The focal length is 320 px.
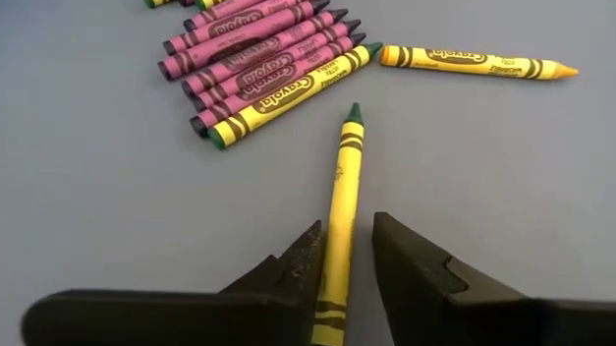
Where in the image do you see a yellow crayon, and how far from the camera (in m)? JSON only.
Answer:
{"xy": [338, 192], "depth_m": 0.092}

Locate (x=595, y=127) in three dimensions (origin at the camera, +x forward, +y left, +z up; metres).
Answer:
(0.115, -0.105, 0.017)

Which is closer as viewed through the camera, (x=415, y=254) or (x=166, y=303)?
(x=166, y=303)

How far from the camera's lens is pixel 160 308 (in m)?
0.035

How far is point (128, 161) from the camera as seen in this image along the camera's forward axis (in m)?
0.094

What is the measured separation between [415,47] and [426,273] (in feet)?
0.315

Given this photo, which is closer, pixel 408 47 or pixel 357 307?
pixel 357 307

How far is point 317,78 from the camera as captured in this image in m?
0.112

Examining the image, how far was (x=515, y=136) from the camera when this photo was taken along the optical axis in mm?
111

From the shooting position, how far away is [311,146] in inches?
4.14

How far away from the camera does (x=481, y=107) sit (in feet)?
0.380

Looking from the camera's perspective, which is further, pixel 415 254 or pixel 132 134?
pixel 132 134

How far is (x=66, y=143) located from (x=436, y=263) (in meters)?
0.110

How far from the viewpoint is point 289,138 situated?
10.6cm

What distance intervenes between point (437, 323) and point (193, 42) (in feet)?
0.378

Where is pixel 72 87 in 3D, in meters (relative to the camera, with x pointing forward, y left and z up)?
(0.108, 0.081, 0.029)

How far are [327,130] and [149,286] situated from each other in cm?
7.0

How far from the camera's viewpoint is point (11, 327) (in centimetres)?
7.5
